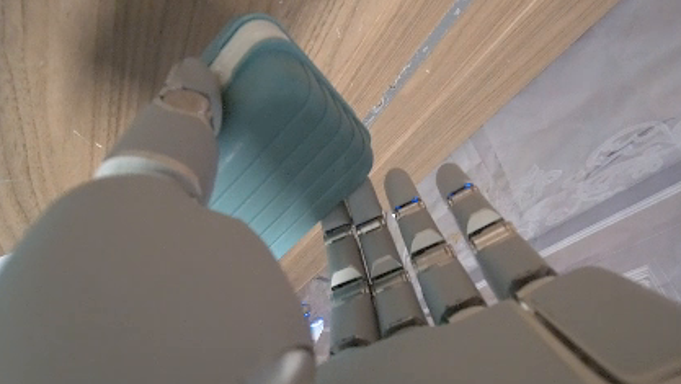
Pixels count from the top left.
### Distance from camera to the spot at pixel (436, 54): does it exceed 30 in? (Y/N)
N.

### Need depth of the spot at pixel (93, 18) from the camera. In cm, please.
19.5

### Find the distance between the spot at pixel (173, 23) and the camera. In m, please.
0.215

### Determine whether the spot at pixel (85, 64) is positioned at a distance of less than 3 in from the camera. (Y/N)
N.

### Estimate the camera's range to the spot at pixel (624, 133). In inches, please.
17.3

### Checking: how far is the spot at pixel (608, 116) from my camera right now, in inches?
17.8

